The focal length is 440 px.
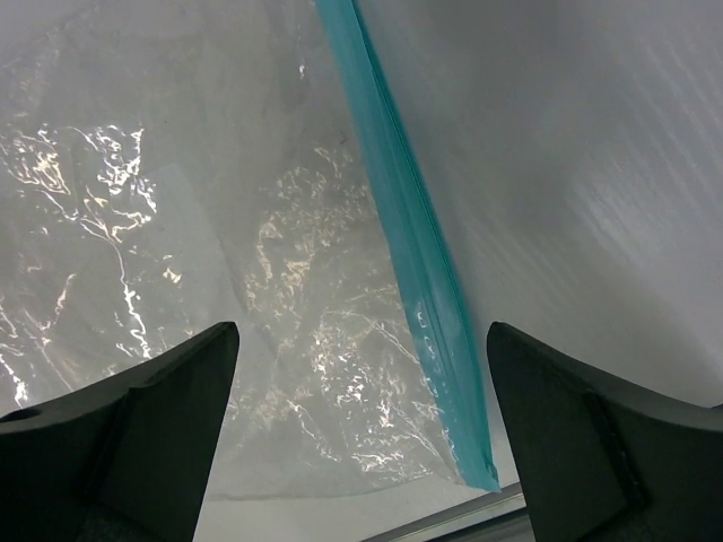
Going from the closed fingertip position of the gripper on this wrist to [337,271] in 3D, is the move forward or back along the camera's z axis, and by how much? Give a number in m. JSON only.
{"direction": "forward", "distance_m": 0.057}

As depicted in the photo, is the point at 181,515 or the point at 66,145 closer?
the point at 181,515

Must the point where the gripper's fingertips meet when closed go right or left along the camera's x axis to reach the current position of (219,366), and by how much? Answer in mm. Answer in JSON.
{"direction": "left", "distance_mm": 42}

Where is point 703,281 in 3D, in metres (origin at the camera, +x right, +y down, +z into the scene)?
(0.129, 0.002, 0.168)

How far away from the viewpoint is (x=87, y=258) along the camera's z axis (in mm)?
244

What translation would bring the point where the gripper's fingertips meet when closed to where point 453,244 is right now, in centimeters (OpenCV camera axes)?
(3.9, -3.3, 3.8)

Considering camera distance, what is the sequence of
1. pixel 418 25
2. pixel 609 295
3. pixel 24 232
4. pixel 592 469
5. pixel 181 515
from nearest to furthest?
pixel 592 469 → pixel 181 515 → pixel 418 25 → pixel 609 295 → pixel 24 232

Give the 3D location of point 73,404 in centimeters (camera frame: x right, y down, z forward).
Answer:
(-5.4, 2.4, 8.1)

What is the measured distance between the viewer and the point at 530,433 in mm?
113

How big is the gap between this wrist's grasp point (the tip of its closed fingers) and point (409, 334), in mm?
66

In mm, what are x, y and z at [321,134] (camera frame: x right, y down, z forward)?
(-18, -58, 183)

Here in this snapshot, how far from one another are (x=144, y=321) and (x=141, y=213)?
0.066 m

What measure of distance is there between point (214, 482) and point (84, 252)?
0.171m

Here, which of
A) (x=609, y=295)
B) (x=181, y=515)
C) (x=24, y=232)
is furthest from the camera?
(x=24, y=232)

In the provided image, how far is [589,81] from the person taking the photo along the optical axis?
15.1 cm

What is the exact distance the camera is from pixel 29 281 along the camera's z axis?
0.264 metres

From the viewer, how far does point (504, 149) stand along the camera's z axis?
16.7 cm

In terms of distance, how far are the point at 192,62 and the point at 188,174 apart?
49 millimetres

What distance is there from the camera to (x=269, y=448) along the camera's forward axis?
269 millimetres

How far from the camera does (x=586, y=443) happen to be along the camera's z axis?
8.5 centimetres

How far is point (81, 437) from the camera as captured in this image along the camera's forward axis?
6.9cm

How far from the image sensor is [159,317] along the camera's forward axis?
9.75 inches

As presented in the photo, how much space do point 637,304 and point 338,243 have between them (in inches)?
5.01

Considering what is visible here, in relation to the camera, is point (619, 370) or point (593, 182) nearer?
point (593, 182)

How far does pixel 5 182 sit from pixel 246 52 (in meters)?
0.164

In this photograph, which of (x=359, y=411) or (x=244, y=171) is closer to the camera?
(x=244, y=171)

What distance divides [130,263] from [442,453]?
196 mm
